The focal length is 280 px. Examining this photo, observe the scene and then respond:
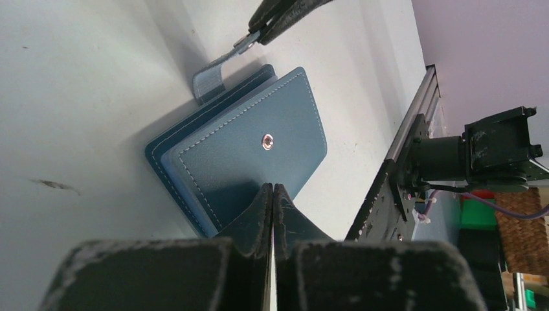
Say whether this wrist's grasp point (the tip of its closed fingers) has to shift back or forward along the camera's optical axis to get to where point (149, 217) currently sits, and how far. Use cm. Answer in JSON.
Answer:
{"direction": "back", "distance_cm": 2.8}

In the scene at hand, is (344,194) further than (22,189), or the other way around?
(344,194)

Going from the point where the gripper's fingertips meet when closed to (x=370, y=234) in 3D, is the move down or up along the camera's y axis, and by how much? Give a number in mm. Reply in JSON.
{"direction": "down", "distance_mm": 64}

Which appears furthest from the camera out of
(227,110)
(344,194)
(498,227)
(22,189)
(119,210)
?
(498,227)

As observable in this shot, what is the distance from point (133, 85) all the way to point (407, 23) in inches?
19.72

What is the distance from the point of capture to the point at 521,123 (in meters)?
0.31

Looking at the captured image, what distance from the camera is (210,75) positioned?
0.491 feet

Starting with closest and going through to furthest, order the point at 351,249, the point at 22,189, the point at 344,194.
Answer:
1. the point at 351,249
2. the point at 22,189
3. the point at 344,194

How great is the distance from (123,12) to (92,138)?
0.06m

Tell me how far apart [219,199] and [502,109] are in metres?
0.70

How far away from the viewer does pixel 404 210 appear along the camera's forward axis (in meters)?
0.36

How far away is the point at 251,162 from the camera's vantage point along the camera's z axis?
0.14 meters

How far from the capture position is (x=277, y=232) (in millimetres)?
83

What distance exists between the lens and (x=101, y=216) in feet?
0.35

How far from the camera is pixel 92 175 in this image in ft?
0.35

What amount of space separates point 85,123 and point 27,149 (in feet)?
0.07

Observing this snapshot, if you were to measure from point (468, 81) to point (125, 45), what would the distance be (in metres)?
0.69

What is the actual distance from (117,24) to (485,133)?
0.40m

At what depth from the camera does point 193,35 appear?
0.15 m

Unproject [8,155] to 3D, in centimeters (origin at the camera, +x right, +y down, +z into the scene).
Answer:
(-8.7, 0.0, 8.9)

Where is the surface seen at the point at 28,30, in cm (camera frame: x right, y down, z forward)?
(-8.5, -4.4, 9.6)

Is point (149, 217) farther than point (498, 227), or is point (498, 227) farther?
point (498, 227)

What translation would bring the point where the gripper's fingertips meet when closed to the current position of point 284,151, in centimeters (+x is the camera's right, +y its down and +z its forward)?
(0.7, -2.1, 1.3)

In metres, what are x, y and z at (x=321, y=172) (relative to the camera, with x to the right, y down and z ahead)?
(0.038, 0.013, 0.231)

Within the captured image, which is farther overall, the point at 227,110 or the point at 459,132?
the point at 459,132

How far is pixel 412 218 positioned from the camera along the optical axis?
39.6 centimetres

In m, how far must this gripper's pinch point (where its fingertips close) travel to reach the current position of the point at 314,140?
0.05
